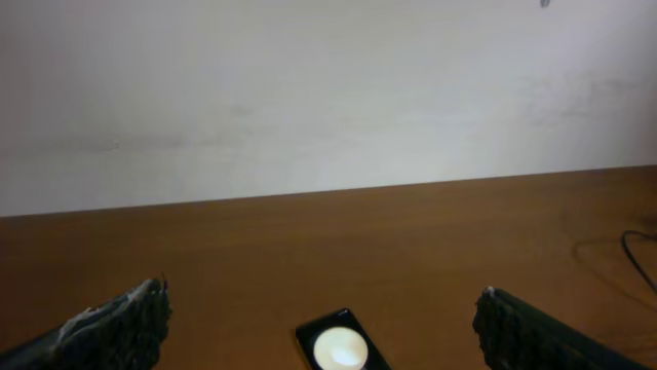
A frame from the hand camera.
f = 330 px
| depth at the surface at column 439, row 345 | 35.7 centimetres |
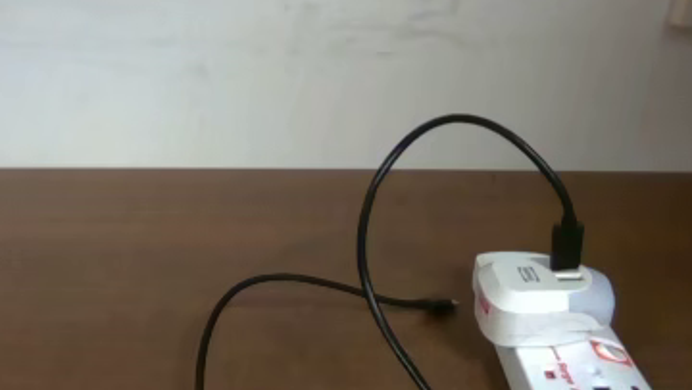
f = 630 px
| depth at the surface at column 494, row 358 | 37.9 centimetres |
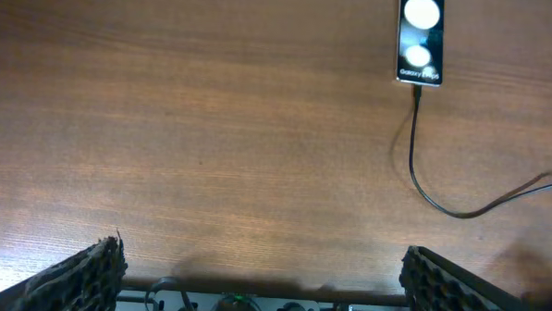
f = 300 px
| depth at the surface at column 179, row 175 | 40.5 centimetres |
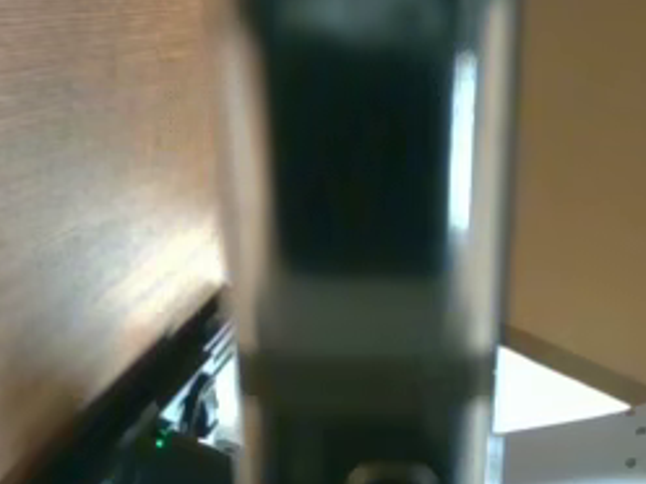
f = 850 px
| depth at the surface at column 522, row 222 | 93.5 centimetres |
